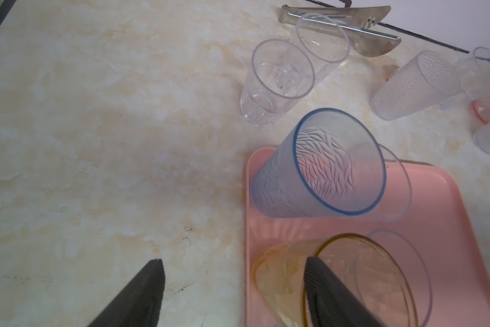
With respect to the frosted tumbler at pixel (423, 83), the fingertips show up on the left side of the frame.
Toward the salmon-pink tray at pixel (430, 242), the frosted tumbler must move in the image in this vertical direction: down.
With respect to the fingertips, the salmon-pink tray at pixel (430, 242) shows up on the right side of the frame.
